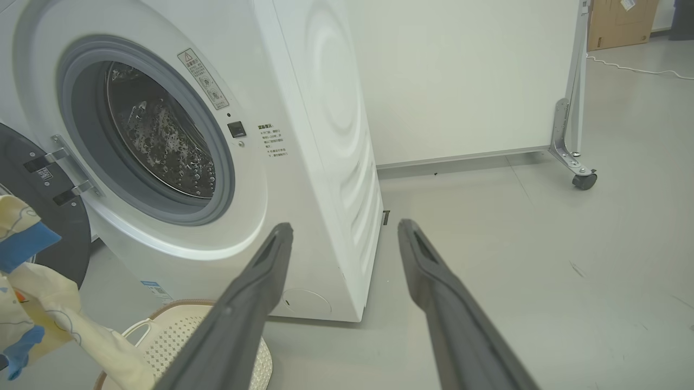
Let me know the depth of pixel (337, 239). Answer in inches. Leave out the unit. 18.9
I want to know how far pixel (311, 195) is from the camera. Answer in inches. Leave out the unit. 16.1
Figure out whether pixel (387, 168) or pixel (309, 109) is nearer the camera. pixel (309, 109)
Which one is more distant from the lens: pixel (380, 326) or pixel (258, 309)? pixel (380, 326)
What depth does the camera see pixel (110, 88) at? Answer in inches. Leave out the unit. 19.5
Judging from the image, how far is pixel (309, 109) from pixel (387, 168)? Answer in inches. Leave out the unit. 31.3
